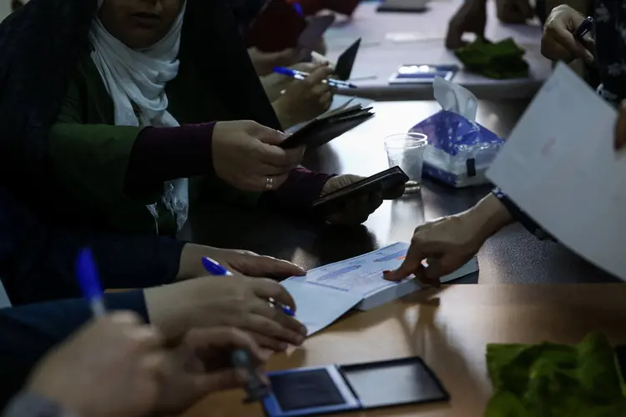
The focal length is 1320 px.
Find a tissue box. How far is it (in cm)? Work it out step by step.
Position in the image: (457, 148)
Edges: (419, 123), (488, 181)
Apparent size = sqrt((488 - 419)^2 + (181 - 123)^2) = 90 px
Actual size ≈ 14.4 cm
Distance from the camera = focal length * actual size / apparent size = 1320 * 14.4 / 90 = 211.2 cm
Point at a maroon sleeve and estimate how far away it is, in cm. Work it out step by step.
Position in the image: (169, 156)
Edges: (126, 174), (212, 137)
Apparent size = sqrt((212 - 126)^2 + (174 - 137)^2) = 94 px
Actual size ≈ 12.2 cm
Distance from the camera = focal length * actual size / apparent size = 1320 * 12.2 / 94 = 171.3 cm
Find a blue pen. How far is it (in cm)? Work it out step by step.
Position in the image: (223, 272)
Edges: (202, 259), (295, 314)
Apparent size = sqrt((295 - 202)^2 + (314 - 259)^2) = 108 px
Actual size ≈ 13.4 cm
Distance from the camera = focal length * actual size / apparent size = 1320 * 13.4 / 108 = 163.8 cm
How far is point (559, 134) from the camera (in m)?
1.384
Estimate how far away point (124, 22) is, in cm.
193.3
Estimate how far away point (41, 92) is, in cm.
180.1
